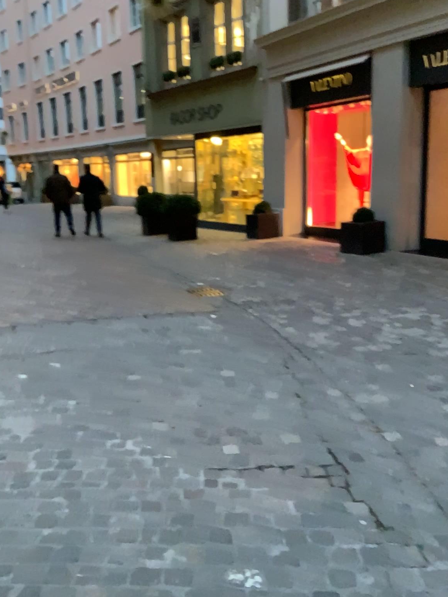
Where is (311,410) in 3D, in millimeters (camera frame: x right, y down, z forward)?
(493, 629, 3532)

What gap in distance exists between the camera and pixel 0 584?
2.04 m

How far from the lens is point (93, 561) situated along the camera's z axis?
7.06 ft

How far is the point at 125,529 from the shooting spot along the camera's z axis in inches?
92.0

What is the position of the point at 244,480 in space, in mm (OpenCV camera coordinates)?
(90, 785, 2722)

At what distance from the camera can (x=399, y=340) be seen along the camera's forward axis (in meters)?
4.87

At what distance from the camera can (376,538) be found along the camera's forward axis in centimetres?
232

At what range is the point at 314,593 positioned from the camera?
201cm

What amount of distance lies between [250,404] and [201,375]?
59 cm

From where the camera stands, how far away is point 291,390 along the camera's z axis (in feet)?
12.7

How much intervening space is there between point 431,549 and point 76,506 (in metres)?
1.34

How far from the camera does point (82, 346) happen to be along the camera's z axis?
4.75 metres

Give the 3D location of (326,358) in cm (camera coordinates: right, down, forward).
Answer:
(73, 43, 449)

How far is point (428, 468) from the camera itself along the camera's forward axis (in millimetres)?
2838

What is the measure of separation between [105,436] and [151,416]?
34 cm
